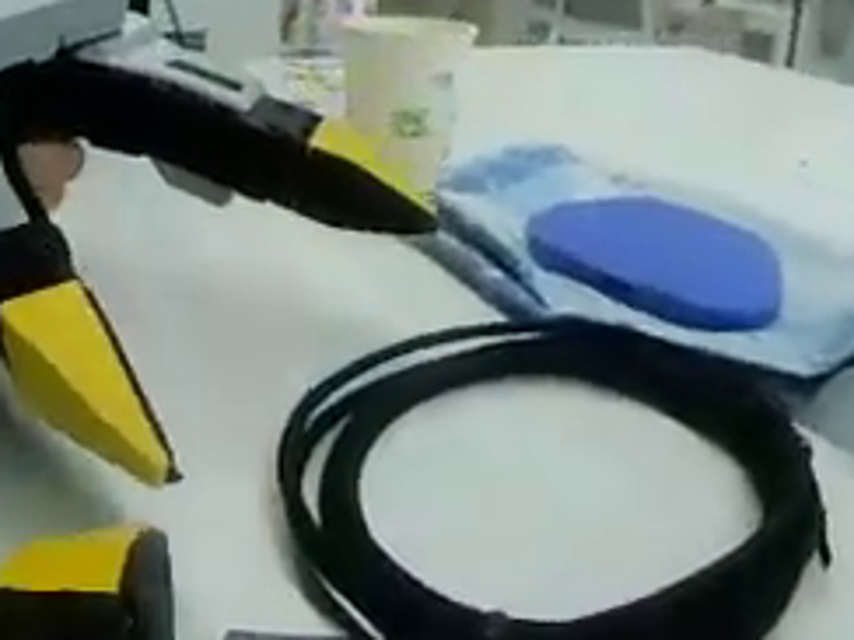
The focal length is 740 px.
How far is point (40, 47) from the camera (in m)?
0.181
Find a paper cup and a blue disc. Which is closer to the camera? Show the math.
Paper cup: pixel (404, 61), depth ≈ 35.6 cm
Blue disc: pixel (670, 260), depth ≈ 29.4 cm
Depths: 29.4 < 35.6
Closer: blue disc
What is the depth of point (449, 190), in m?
0.334
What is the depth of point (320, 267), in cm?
29.1
